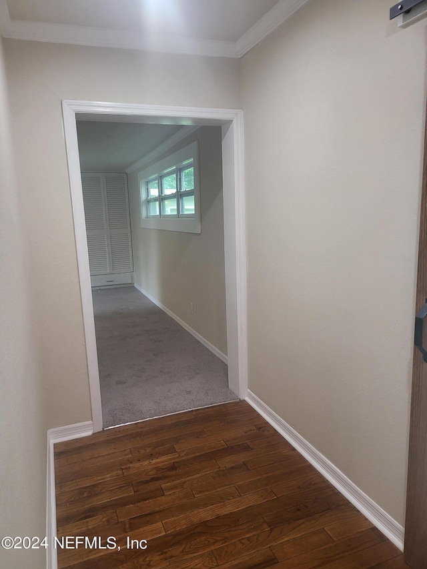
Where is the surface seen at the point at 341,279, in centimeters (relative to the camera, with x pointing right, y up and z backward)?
(61, 2, -190)

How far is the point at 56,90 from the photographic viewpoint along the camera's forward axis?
2.32 m

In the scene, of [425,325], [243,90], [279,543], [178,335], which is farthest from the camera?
[178,335]

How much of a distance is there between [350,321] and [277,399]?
38.3 inches

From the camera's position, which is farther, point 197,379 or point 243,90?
point 197,379

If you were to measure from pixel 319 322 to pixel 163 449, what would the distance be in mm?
1230

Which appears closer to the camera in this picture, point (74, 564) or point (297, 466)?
point (74, 564)

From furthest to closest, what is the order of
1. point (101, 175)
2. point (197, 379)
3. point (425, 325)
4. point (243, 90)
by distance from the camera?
point (101, 175)
point (197, 379)
point (243, 90)
point (425, 325)

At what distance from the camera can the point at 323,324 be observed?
2.07 m

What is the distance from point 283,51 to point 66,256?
1.72m

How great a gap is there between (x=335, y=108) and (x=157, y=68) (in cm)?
125

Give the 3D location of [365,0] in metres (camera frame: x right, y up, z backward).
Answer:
(0.61, 1.14, -1.62)

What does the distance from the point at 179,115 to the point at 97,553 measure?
2408mm

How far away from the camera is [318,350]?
2129 millimetres

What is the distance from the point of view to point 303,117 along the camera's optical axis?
82.2 inches

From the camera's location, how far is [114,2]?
2.00m

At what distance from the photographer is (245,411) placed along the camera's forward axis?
2.87 metres

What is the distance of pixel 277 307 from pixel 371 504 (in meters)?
1.14

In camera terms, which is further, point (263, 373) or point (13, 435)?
point (263, 373)

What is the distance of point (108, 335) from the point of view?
189 inches

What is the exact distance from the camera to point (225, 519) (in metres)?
1.88

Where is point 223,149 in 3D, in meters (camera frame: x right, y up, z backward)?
(0.07, 0.97, -2.89)

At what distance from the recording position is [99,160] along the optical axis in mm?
6426
